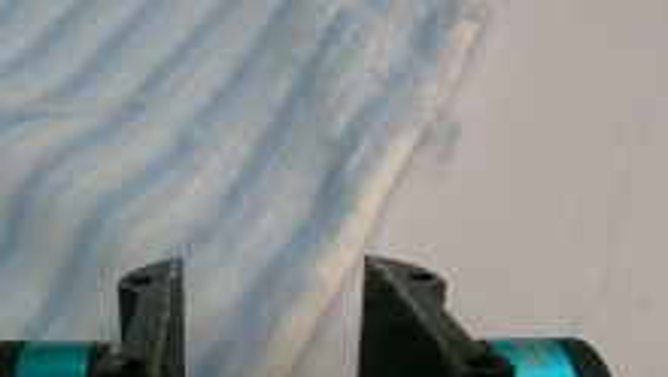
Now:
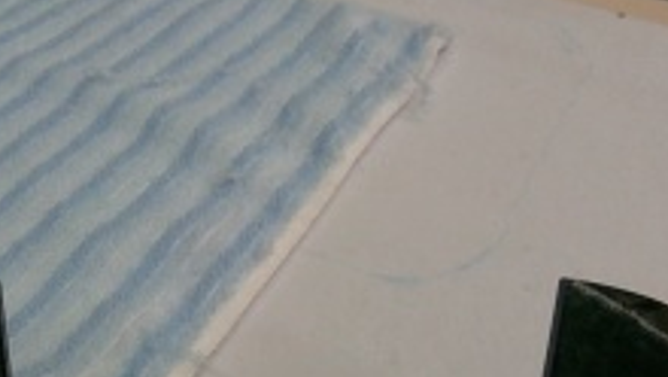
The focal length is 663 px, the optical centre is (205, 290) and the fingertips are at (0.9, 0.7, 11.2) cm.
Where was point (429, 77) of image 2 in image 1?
[456, 95]
